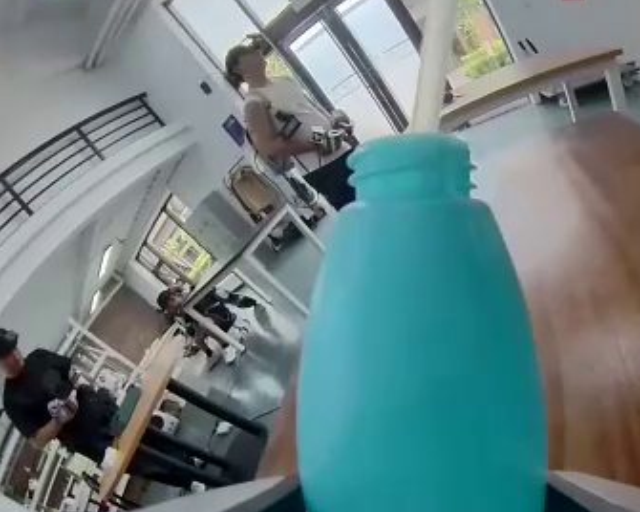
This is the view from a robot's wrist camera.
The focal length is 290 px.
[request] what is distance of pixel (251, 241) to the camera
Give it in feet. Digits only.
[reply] 7.2
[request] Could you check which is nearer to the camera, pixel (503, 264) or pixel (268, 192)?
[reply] pixel (503, 264)
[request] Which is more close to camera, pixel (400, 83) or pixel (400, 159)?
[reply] pixel (400, 159)
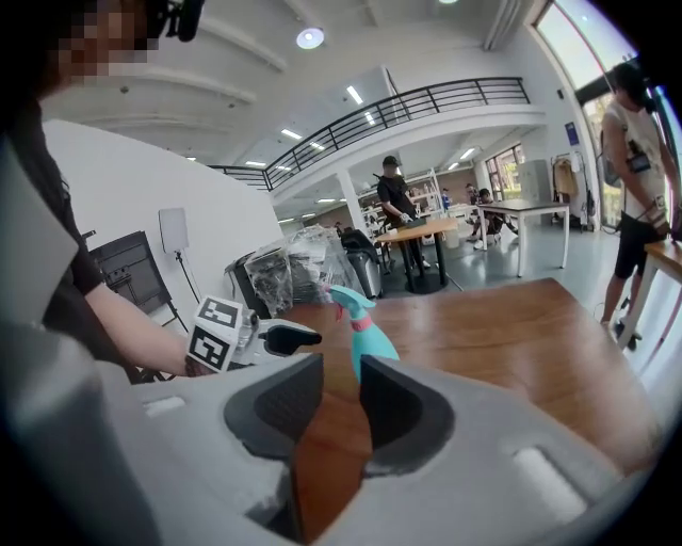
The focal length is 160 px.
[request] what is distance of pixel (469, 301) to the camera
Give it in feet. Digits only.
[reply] 1.2
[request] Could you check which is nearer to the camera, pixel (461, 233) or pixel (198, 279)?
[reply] pixel (198, 279)
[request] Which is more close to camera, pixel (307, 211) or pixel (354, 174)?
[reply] pixel (354, 174)
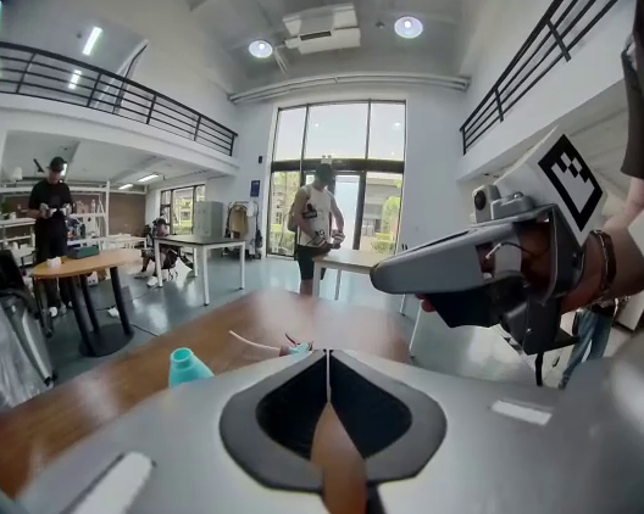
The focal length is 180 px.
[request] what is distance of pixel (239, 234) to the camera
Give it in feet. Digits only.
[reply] 14.7
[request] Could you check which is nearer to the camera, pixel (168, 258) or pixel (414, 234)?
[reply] pixel (168, 258)
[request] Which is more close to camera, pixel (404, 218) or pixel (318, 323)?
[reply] pixel (318, 323)
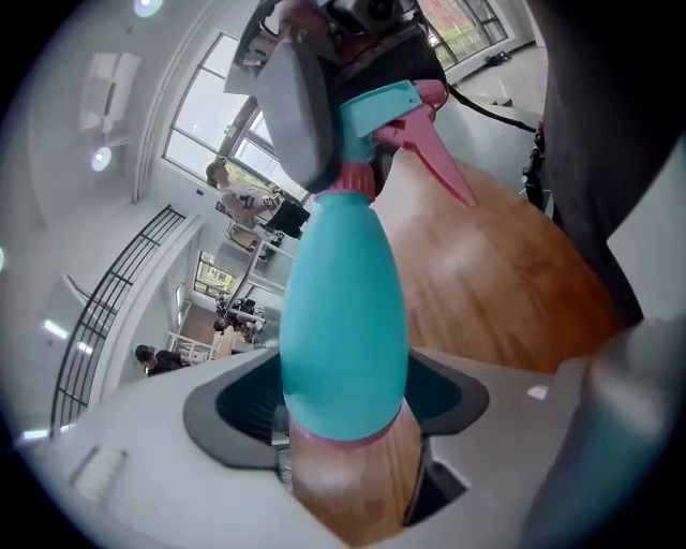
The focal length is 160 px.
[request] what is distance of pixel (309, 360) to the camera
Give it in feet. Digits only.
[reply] 0.3
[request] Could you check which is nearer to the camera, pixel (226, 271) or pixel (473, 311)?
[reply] pixel (473, 311)
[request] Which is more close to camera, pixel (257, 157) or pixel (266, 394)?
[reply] pixel (266, 394)
